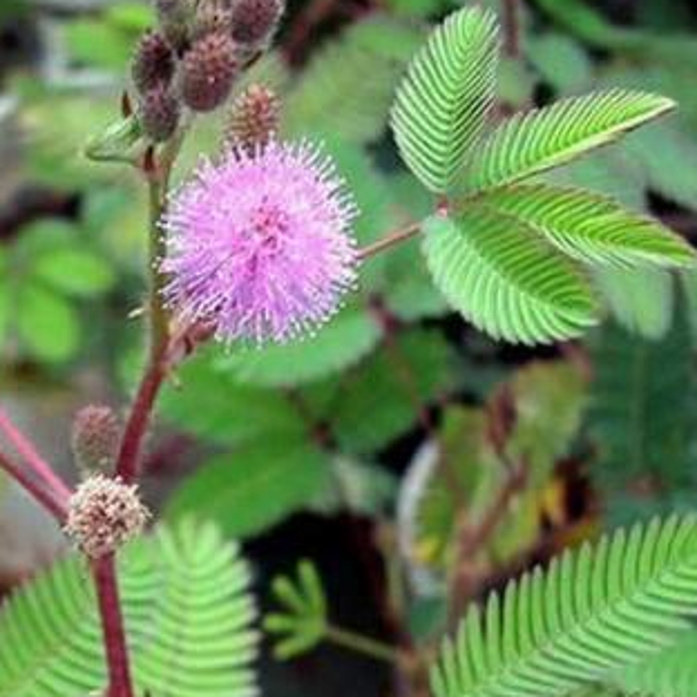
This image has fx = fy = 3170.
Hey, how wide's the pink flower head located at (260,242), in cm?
2

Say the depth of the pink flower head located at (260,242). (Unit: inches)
13

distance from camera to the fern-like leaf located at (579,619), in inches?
15

